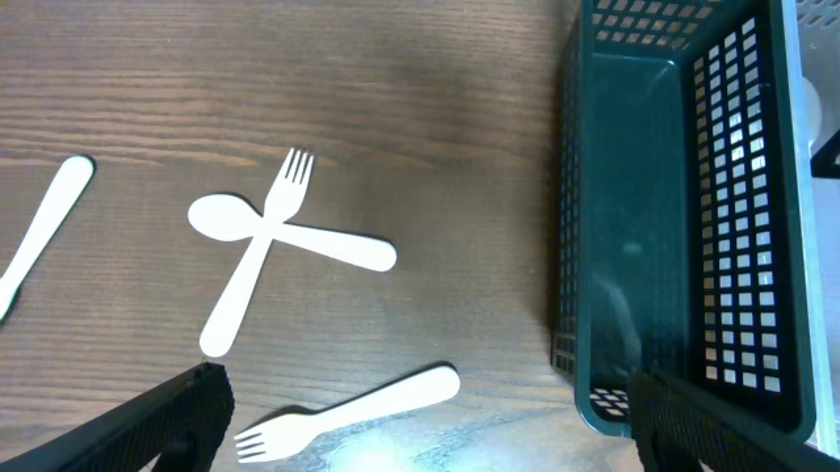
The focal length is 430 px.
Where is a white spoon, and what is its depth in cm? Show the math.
Pixel: (223, 216)
Opposite edges: (190, 207), (392, 265)
Apparent size = √((392 - 190)² + (265 - 207)²) = 210 px
Real size ≈ 16.0 cm
Distance from the camera = focal length · real size / apparent size = 430 · 16.0 / 210 = 32.8 cm
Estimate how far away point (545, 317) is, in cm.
31.5
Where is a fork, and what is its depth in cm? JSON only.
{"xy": [281, 437], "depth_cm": 29.2}
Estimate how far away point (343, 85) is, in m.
0.345
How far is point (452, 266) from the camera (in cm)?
32.0
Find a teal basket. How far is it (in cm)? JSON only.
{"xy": [680, 299], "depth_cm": 31.9}
